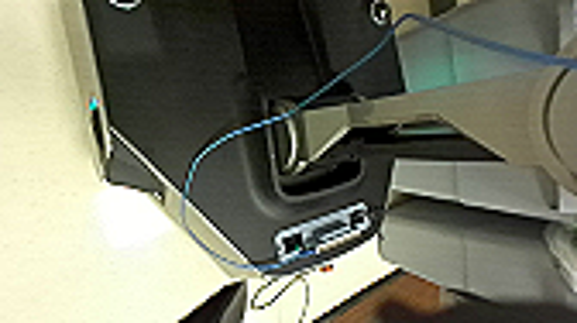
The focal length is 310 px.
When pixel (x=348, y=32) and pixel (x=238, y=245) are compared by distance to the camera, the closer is pixel (x=238, y=245).
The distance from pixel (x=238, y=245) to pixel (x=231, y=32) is 352mm.
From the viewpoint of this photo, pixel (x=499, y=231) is 842mm away.
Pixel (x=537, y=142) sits 223mm from the camera.
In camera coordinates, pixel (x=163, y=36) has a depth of 474mm.
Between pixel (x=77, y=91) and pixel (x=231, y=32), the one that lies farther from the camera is pixel (x=77, y=91).
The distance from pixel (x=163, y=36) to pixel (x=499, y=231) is 929mm.
